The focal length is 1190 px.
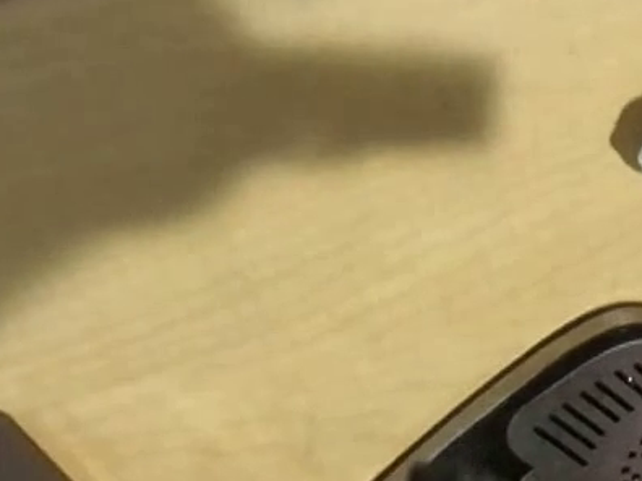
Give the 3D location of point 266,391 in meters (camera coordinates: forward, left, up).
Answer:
(0.473, 0.021, -0.059)

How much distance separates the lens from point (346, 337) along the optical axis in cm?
46.3

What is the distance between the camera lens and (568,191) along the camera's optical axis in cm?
43.7

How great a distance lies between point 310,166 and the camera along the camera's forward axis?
1.404 feet

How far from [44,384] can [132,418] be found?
0.03 meters

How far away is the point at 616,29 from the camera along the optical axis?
1.344ft

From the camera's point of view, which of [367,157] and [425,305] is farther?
[425,305]

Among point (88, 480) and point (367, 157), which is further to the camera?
point (88, 480)

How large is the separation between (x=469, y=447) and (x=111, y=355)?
0.14 metres

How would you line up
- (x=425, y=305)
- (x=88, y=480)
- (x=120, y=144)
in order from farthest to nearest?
1. (x=88, y=480)
2. (x=425, y=305)
3. (x=120, y=144)

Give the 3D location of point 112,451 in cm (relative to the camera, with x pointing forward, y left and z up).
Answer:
(48.3, 8.0, -8.3)

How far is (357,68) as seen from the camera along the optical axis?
412 millimetres

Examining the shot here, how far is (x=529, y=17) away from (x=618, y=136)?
2.24 inches

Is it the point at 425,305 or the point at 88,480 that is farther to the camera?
the point at 88,480

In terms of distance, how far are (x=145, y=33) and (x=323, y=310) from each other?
11.8 cm

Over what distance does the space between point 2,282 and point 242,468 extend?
118 mm

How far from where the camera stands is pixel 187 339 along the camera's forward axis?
46.0 centimetres

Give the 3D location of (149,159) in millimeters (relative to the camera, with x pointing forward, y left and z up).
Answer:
(425, 55, 26)

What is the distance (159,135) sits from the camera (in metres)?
0.42

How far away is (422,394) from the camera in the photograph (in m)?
0.48

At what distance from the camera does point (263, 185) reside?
431 mm

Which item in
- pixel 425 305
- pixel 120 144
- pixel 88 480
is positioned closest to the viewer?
pixel 120 144

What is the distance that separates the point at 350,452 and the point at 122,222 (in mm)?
133
